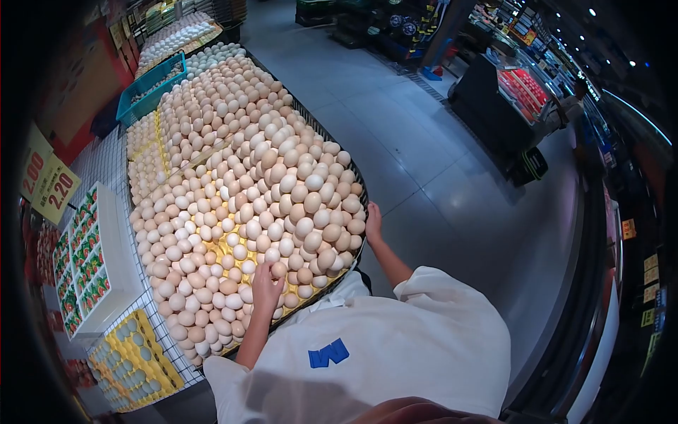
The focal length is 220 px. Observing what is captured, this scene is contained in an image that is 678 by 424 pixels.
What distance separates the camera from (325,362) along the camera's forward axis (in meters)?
0.23

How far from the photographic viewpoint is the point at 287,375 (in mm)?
212

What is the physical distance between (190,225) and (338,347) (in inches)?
23.58

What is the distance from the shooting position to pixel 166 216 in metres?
0.48

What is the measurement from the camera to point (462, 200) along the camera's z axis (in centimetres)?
196.8

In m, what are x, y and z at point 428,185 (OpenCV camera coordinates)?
(0.696, -0.277, 1.812)

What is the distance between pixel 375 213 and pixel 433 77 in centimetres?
288.5

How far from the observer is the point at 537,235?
165.6cm

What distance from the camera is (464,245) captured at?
1.98 m

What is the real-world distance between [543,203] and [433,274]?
2.44 meters

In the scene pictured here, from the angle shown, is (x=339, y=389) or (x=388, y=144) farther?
(x=388, y=144)

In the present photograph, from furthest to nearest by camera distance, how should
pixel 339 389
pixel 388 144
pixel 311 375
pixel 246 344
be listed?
1. pixel 388 144
2. pixel 246 344
3. pixel 311 375
4. pixel 339 389

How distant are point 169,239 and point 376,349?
24.27 inches

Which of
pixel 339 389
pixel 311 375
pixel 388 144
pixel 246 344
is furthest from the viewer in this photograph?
pixel 388 144

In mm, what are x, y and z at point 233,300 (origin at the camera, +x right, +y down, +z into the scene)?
(-310, 223, 487)

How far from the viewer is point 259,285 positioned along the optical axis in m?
0.45

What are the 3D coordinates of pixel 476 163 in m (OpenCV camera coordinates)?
(1.382, -0.576, 2.015)

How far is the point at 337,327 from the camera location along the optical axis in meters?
0.30

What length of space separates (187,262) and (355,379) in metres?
0.54

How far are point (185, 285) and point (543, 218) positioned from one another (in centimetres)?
284.3

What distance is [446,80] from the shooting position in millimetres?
2520

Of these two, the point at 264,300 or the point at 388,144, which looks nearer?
the point at 264,300
